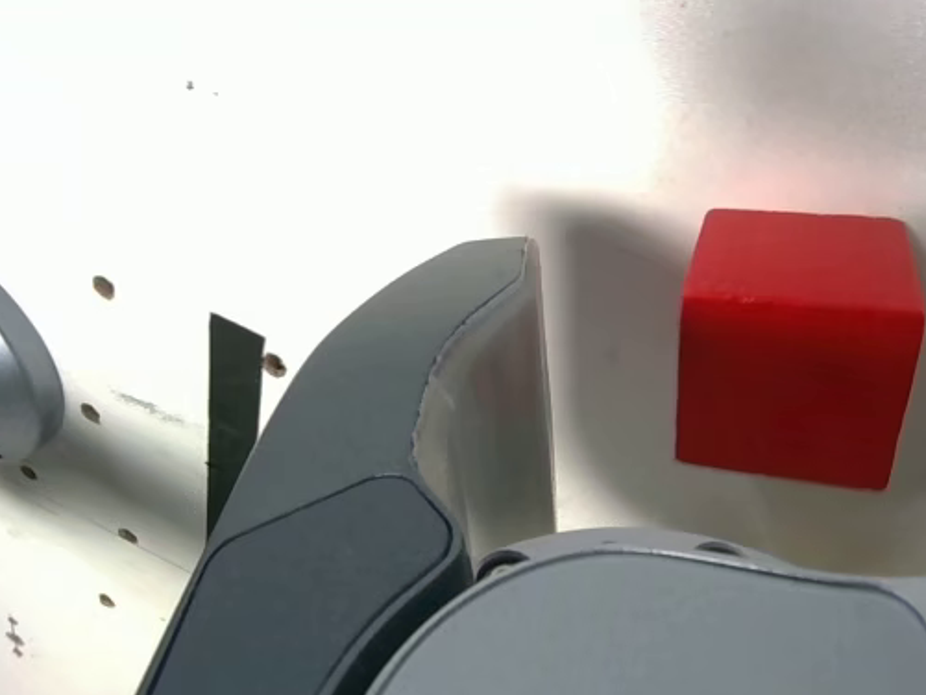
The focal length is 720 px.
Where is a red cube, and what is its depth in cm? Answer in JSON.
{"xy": [799, 344], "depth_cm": 12.3}
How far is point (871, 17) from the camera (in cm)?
13.1
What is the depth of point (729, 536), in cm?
20.7
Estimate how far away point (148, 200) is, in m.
0.210
